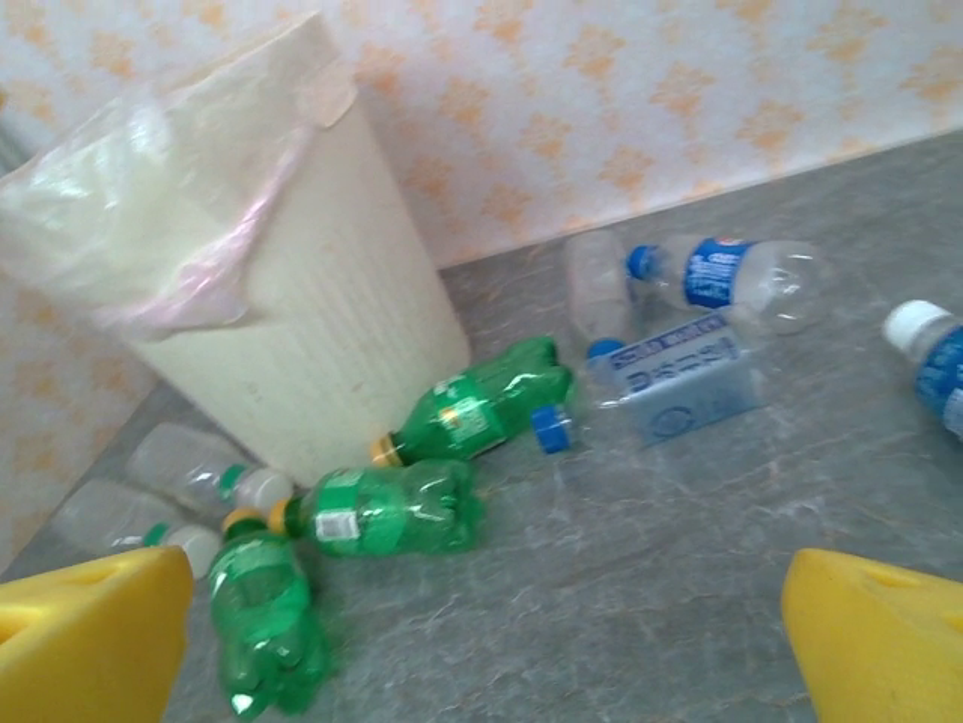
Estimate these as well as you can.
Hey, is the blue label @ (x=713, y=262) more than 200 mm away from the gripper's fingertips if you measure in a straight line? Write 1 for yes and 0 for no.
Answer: 1
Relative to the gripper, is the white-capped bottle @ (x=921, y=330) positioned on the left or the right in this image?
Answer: right
